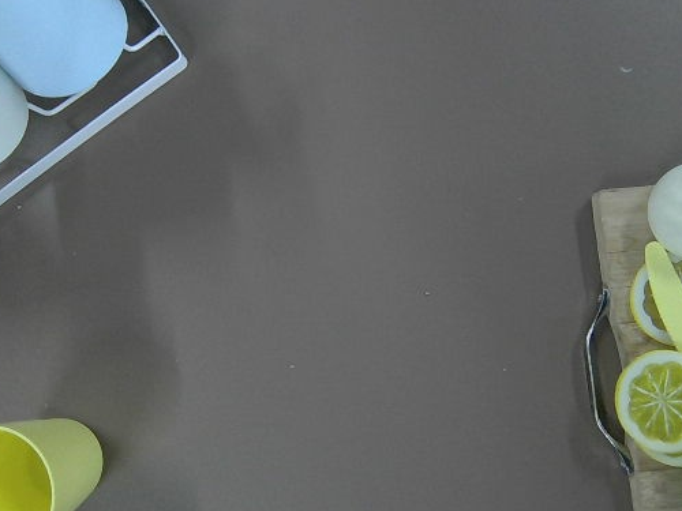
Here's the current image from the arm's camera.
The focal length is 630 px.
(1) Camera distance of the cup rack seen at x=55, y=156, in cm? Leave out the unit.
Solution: 43.0
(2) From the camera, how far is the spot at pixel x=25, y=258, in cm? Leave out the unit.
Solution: 43.3
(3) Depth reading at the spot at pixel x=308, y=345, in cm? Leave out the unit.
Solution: 41.3
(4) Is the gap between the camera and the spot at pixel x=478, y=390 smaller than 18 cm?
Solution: no
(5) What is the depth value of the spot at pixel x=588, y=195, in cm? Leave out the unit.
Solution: 41.0
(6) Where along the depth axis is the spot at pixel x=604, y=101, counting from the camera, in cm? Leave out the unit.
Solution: 41.6
